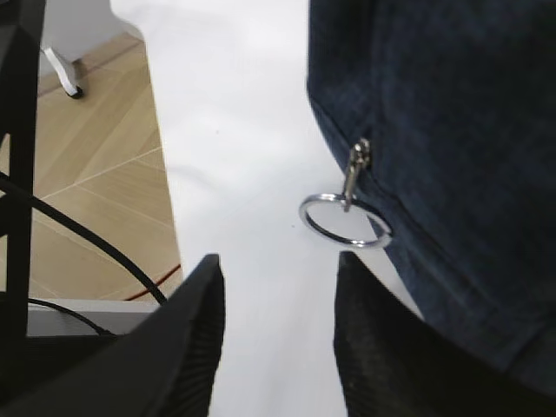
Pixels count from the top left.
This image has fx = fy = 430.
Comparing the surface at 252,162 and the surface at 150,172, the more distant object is the surface at 150,172.
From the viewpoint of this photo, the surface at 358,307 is 9.2 cm away.
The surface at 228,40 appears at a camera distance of 29.7 cm.
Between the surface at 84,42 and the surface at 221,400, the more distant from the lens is the surface at 84,42.
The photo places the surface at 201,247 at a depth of 21.9 cm.
